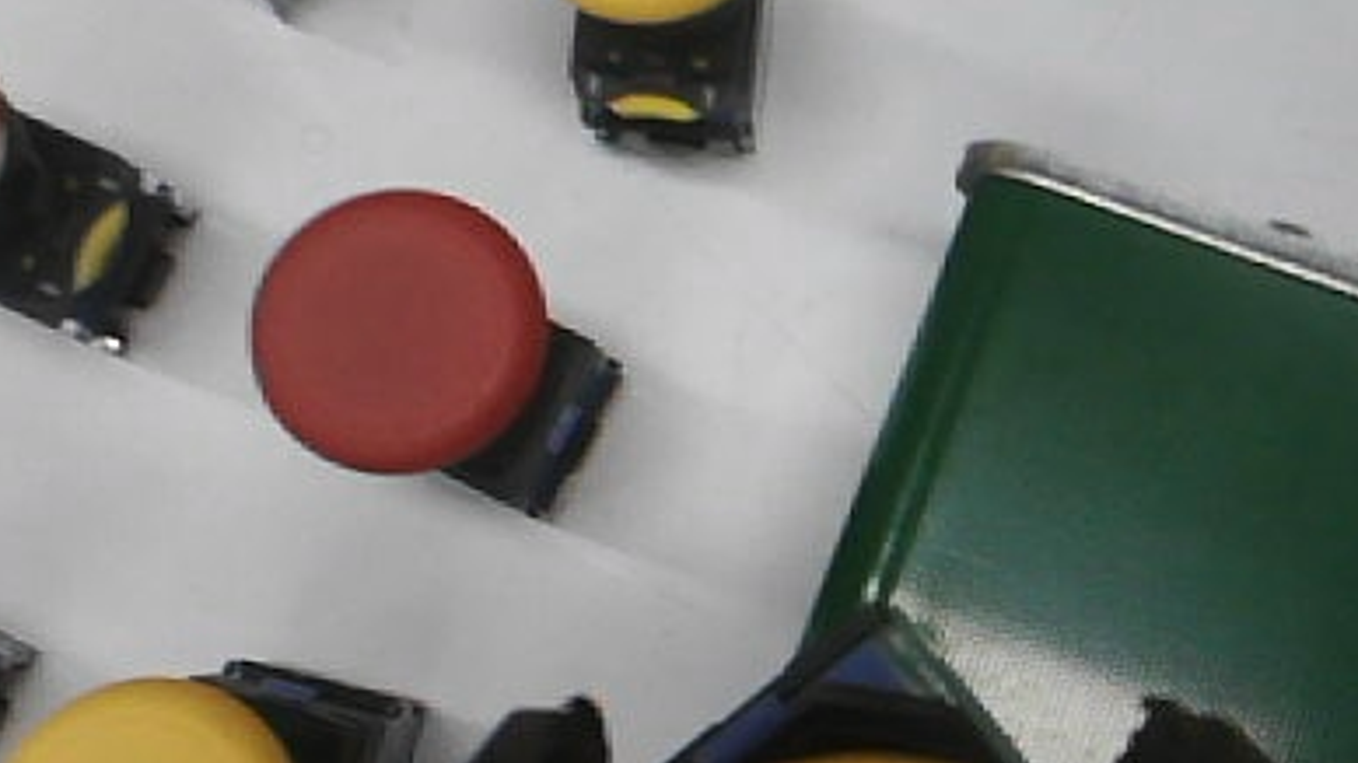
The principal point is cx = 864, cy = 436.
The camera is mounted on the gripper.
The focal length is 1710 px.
Query: What translation vector, in cm, points from the camera to the red button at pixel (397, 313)? Axes: x right, y up, z backward.
Result: (-6.1, 1.6, -22.5)
